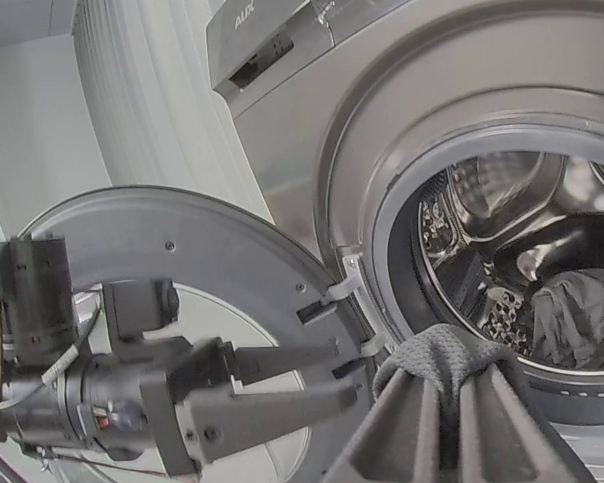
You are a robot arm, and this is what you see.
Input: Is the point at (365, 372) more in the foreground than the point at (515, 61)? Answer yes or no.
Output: No
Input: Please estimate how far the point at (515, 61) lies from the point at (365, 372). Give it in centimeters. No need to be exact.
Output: 35
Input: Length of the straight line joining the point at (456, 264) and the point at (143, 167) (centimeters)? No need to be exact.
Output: 275
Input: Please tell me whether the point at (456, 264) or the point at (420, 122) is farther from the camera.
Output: point at (456, 264)
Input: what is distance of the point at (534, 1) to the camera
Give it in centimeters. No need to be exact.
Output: 13
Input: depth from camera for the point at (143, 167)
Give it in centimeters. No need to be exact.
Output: 279
